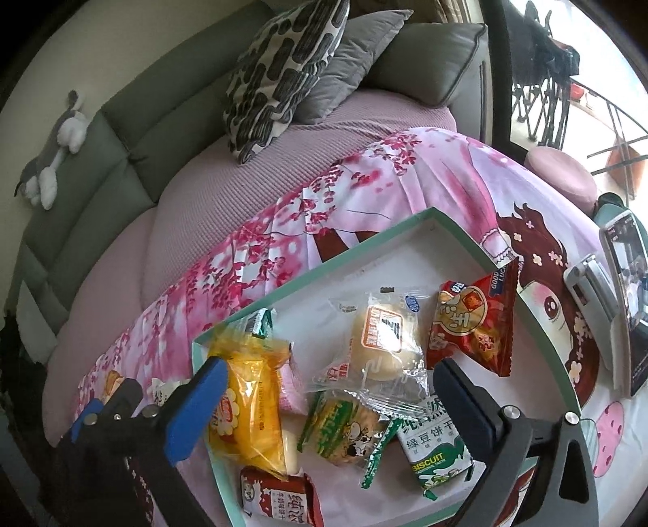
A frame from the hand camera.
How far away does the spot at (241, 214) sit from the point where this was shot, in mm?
373 mm
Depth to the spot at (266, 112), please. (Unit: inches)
14.9 in
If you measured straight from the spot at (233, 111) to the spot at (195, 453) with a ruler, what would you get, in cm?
58.9 cm
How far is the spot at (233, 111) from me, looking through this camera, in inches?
15.8 in
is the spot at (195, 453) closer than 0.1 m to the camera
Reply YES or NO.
NO
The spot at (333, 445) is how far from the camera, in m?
0.144 m
